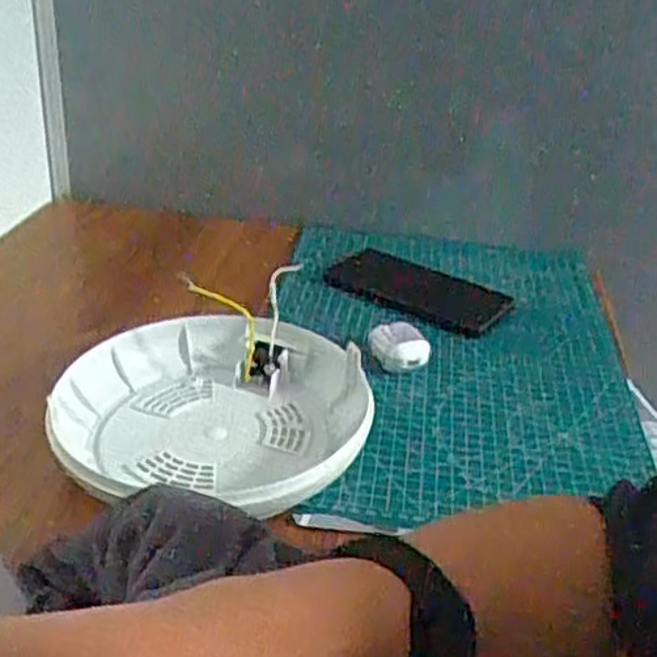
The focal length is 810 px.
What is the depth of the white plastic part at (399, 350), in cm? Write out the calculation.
Endpoints: (368, 347), (431, 347)
Physical size ≈ 4.8 cm
Size in the image = 431 - 368 = 63 px
Depth = focal length · physical size / size in the image = 810 · 4.8 / 63 = 61.7 cm
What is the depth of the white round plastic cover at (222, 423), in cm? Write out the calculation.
Endpoints: (50, 394), (370, 431)
Physical size ≈ 21.1 cm
Size in the image = √((370 - 50)² + (431 - 394)²) = 322 px
Depth = focal length · physical size / size in the image = 810 · 21.1 / 322 = 53.1 cm
